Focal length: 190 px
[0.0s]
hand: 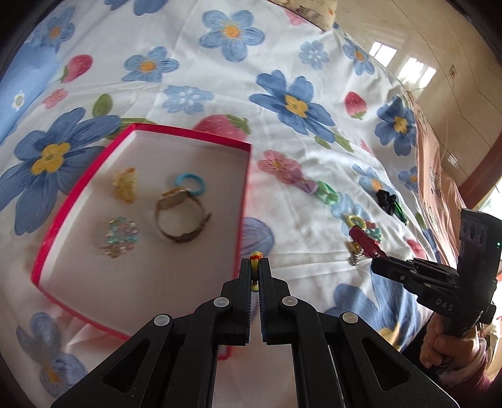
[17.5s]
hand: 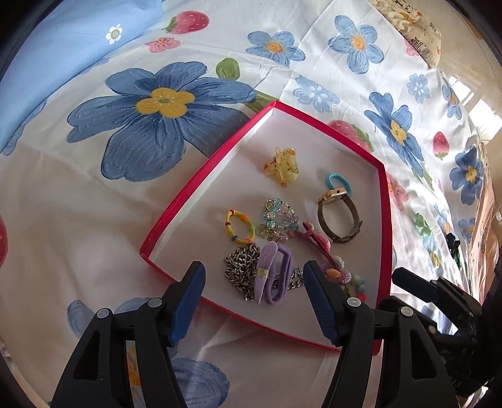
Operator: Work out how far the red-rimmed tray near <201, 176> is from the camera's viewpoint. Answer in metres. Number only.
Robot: 0.178
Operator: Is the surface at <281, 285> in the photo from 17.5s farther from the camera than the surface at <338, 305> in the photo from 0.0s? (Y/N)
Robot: N
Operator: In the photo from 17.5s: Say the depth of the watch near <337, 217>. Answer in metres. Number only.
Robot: 0.225
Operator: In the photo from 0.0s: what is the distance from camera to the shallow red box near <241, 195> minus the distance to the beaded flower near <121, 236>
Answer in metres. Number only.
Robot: 0.084
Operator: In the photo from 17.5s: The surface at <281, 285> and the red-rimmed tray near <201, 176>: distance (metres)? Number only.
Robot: 0.122
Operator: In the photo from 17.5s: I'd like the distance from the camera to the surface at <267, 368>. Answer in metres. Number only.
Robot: 0.122
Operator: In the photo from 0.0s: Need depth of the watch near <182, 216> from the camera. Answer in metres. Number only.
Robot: 0.226
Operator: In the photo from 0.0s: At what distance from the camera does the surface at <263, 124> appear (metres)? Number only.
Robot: 0.402
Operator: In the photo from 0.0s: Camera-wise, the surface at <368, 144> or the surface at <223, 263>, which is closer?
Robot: surface at <223, 263>
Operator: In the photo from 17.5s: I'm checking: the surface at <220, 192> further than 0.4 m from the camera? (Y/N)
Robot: N
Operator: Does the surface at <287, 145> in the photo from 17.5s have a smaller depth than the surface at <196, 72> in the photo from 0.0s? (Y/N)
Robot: Y
